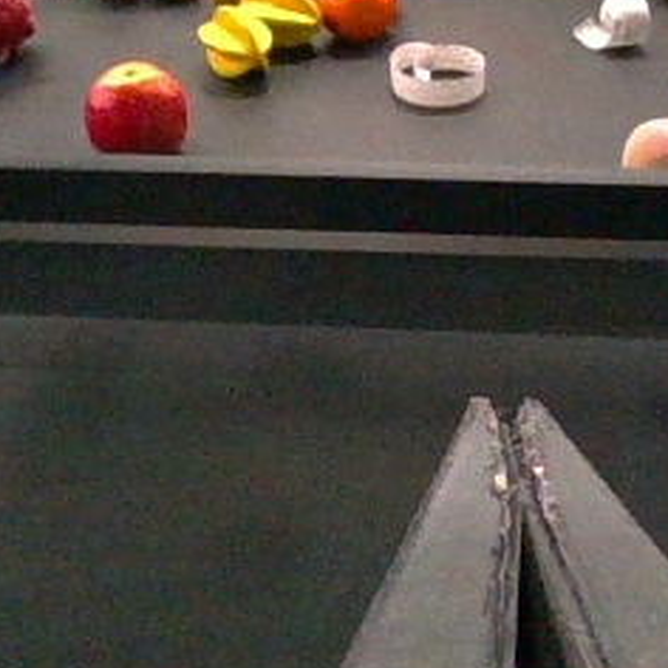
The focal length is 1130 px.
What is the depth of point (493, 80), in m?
1.185
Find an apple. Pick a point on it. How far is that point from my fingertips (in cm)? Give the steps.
Where the fingertips would meet: pixel (475, 428), depth: about 10.0 cm
Apple: pixel (137, 106), depth: about 103.9 cm
Ahead = object depth - fingertip depth = 103.9 - 10.0 = 93.9 cm
Right of the fingertips: about -23.8 cm
Down from the fingertips: about -8.6 cm
Total distance = sqrt(ahead^2 + right^2 + down^2) = sqrt(93.9^2 + (-23.8)^2 + (-8.6)^2) = 97.3 cm
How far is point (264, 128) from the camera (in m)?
1.112
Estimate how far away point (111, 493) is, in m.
0.688
